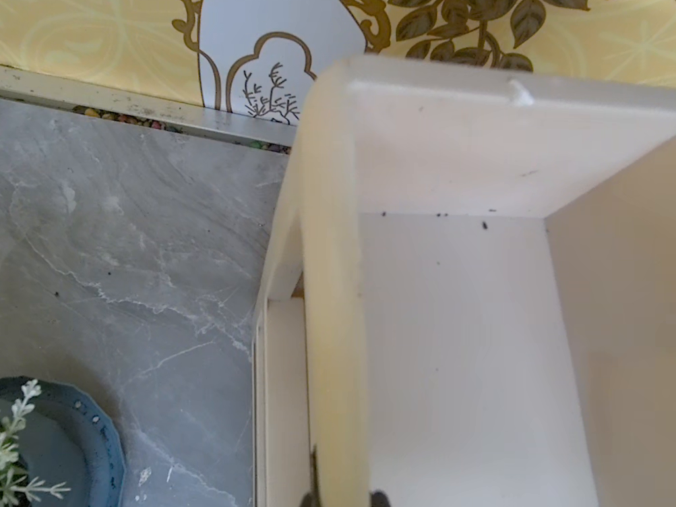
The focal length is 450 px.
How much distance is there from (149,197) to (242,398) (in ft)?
0.546

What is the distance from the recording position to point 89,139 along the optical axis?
0.365m

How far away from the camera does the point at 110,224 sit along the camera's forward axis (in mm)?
350

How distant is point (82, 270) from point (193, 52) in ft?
0.584

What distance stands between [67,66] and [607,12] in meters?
0.411

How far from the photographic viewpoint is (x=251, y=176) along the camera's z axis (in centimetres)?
38.9

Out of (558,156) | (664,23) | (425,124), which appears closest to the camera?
(425,124)

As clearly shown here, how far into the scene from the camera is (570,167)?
15.2 centimetres

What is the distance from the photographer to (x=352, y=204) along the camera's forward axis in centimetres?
9.6

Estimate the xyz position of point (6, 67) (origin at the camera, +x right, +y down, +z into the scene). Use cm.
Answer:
(-27.5, -14.4, 37.5)

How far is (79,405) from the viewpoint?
0.301 meters

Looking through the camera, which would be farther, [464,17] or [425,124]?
[464,17]

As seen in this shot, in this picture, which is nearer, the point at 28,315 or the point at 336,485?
the point at 336,485

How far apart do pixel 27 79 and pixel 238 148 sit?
0.589 ft

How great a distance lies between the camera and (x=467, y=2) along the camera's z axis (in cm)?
30.1

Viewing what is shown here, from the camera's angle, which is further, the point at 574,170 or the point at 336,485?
the point at 574,170

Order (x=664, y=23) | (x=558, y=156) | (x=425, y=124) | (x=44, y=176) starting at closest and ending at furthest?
(x=425, y=124)
(x=558, y=156)
(x=664, y=23)
(x=44, y=176)

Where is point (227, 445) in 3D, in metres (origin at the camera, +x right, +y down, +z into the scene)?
(-0.080, 0.130, 0.323)

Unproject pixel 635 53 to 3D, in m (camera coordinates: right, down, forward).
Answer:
(0.214, -0.134, 0.328)

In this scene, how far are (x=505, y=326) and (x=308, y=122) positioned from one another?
132 mm

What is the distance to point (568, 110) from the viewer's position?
4.67 inches

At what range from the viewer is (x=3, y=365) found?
0.306 metres

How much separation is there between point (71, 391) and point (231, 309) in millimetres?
118
